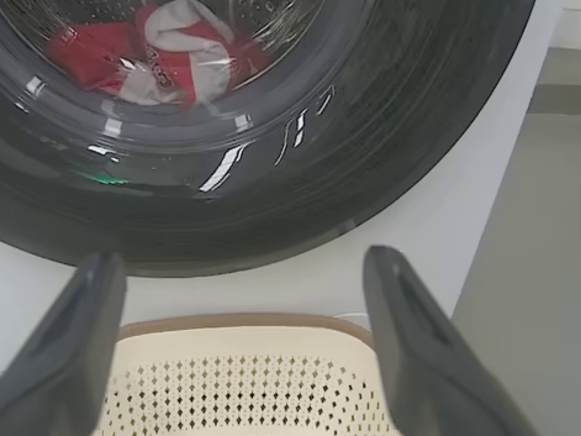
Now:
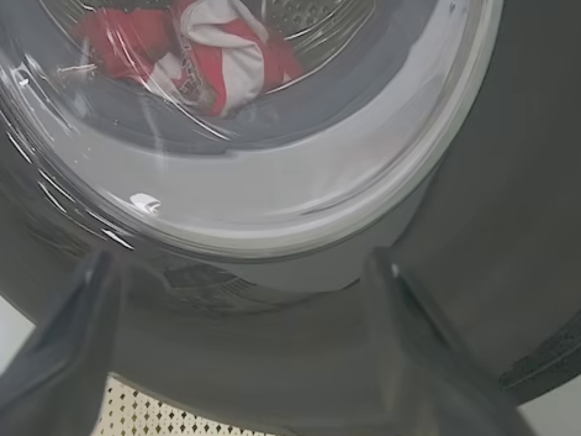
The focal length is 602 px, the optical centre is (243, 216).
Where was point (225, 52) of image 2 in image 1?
[191, 54]
